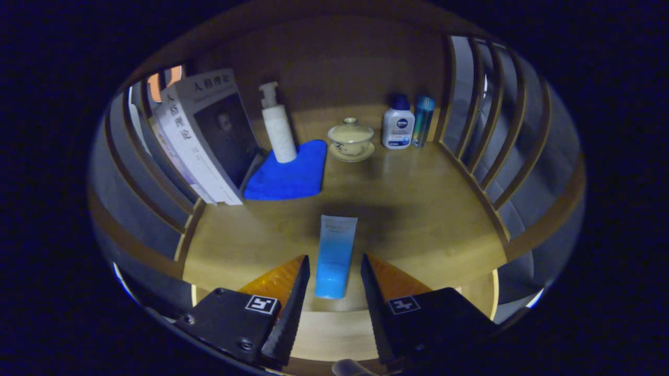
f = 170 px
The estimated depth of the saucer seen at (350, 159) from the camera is twelve inches.
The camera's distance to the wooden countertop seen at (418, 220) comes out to eight inches.
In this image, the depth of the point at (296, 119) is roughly twelve inches.
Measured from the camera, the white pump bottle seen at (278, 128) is eleven inches away.
